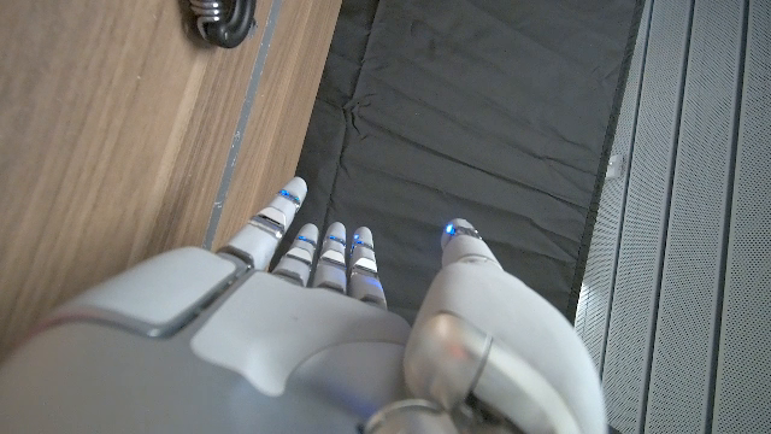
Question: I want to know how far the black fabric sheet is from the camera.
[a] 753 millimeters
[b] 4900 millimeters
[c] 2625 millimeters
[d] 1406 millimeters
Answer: [a]

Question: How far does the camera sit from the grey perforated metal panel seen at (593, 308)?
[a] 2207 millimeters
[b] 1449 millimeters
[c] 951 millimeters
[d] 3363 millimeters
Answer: [b]

